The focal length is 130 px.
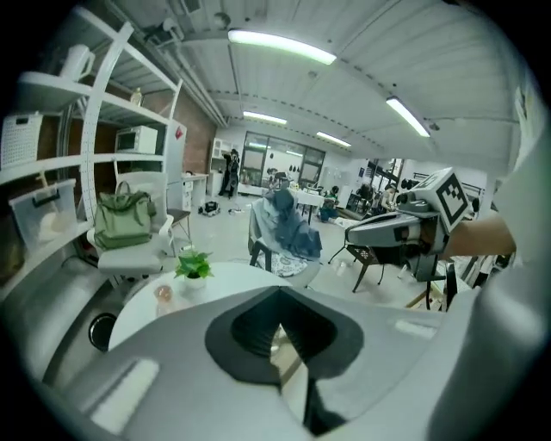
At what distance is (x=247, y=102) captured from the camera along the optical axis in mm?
2570

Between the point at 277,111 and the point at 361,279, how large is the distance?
13.613 ft

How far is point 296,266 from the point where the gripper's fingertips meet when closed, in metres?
0.733

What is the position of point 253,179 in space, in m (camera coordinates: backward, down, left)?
(-4.614, -1.551, 0.874)

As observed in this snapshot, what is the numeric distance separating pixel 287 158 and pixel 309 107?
201.0 centimetres

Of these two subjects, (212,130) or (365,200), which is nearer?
(212,130)

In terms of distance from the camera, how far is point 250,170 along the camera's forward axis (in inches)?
176.51

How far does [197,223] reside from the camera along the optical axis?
1.978 meters

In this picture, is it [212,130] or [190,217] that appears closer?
[190,217]

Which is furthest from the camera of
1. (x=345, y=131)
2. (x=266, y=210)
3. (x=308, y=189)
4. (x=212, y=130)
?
(x=212, y=130)

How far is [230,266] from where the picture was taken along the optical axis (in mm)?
410

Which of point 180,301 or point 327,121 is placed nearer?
point 180,301

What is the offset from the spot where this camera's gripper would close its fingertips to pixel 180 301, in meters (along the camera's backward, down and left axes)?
(-0.086, 0.104, 0.198)

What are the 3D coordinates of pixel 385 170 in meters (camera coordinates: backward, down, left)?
(-5.303, -2.658, -5.545)

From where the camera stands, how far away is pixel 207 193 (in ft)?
12.930

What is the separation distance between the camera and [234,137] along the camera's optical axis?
4.051 meters

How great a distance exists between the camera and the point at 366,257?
1.255 meters

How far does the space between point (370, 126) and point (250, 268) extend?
4.072 metres

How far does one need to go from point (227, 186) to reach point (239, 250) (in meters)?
2.972

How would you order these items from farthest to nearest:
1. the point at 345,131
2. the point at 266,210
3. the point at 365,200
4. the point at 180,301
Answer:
the point at 365,200
the point at 345,131
the point at 266,210
the point at 180,301

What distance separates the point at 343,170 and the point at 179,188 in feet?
17.737

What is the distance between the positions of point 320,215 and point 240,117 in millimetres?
4254

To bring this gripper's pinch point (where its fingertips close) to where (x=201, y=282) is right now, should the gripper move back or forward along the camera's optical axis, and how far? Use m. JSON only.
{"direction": "forward", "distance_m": 0.185}

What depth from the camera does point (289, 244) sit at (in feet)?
3.117

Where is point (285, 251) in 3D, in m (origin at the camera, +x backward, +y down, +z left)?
(-0.929, 0.220, -0.059)

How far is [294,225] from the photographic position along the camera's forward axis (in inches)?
36.34

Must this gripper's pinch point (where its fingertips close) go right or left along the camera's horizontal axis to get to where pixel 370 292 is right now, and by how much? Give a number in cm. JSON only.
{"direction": "right", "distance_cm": 107.7}
